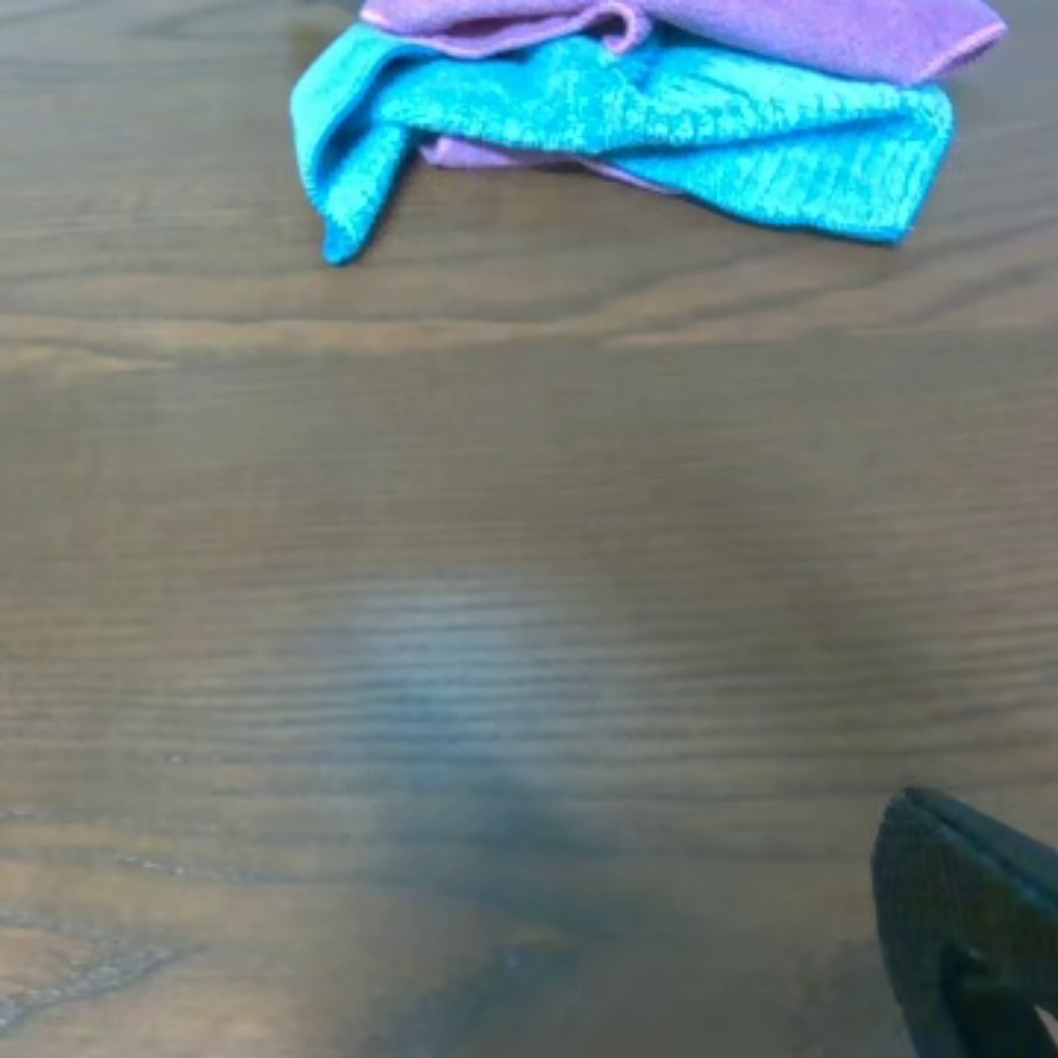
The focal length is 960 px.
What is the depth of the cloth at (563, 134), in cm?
33.7
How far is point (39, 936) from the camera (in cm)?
20.4
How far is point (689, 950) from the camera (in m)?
0.19
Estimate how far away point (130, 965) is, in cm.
19.9
